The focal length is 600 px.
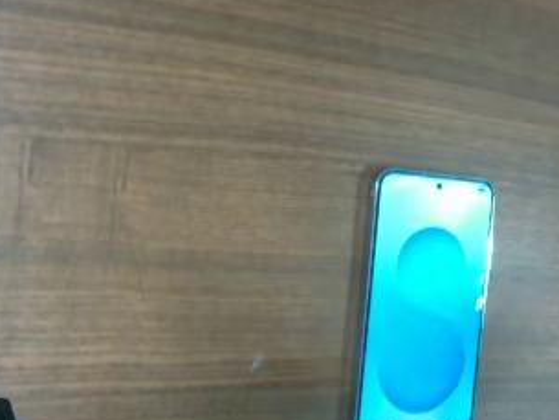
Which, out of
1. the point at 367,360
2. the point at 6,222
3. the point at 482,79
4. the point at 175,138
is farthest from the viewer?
the point at 482,79

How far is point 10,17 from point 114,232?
0.094 meters

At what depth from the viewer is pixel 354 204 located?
0.292 m

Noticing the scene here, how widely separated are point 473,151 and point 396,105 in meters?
0.052

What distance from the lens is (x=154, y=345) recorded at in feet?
0.859

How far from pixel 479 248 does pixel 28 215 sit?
215 mm

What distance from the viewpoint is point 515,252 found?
0.326 metres

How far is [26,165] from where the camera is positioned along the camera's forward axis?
0.799ft

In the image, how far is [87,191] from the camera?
0.251m

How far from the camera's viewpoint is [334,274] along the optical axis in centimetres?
28.9

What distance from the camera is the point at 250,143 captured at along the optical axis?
0.274m

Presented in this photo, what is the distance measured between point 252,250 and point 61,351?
91 millimetres

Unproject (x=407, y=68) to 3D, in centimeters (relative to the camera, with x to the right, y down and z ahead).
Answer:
(6.5, -7.2, 30.0)

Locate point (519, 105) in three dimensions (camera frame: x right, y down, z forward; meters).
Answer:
(0.134, -0.058, 0.324)

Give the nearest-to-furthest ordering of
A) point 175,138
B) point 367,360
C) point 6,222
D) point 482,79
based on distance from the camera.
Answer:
point 6,222 < point 175,138 < point 367,360 < point 482,79

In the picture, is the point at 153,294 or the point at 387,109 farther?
the point at 387,109

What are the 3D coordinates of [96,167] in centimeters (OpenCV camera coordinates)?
(-7.6, -1.7, 25.2)

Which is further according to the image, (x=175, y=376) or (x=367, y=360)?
(x=367, y=360)

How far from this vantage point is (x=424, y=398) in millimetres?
299

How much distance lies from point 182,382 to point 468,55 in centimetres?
21.9

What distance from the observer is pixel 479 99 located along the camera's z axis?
1.033ft

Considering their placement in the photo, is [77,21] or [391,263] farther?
[391,263]

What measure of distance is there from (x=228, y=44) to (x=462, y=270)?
0.162 m
